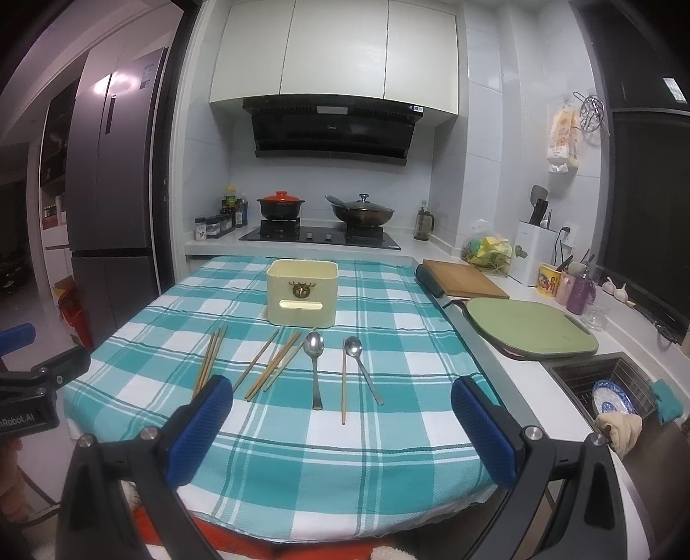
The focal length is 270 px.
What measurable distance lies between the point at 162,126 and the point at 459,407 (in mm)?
1300

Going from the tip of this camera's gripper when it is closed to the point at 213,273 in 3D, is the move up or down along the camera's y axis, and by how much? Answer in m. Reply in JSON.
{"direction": "up", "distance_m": 0.125}

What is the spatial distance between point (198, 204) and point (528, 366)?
1411 millimetres

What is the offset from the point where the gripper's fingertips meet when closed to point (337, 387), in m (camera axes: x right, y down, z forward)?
(-0.008, 0.118, 0.307)

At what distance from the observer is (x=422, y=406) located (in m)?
0.40

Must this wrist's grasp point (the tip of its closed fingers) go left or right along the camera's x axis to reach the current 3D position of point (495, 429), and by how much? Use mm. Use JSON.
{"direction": "right", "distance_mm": 52}

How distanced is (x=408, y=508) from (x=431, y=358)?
327mm

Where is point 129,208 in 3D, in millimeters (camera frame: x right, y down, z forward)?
(-1013, -429, 917)

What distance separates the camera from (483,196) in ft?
3.43

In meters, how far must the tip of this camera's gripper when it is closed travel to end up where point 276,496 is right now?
0.24

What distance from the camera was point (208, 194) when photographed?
1212 millimetres

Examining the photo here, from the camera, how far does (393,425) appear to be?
363mm

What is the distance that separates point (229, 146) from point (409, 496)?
178.1cm

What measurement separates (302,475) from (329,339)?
12.96 inches

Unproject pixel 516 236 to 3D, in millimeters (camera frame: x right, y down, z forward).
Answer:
(737, -257, 911)

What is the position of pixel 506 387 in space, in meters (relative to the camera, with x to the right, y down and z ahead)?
(0.289, 0.156, 0.378)

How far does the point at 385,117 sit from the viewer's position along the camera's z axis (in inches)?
44.42

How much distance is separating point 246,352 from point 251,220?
4.249 ft

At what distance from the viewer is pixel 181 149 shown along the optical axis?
2.814ft

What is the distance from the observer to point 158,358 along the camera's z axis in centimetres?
43.7

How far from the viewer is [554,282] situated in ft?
2.48

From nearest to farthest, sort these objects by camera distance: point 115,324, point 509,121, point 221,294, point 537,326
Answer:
1. point 537,326
2. point 221,294
3. point 509,121
4. point 115,324

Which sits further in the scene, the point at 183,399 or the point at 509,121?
the point at 509,121

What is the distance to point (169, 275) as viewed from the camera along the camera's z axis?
3.404 feet

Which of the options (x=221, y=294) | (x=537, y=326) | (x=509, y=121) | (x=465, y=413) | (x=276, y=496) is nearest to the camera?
(x=465, y=413)

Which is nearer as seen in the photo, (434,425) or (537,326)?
(434,425)

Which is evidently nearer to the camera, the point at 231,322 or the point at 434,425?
the point at 434,425
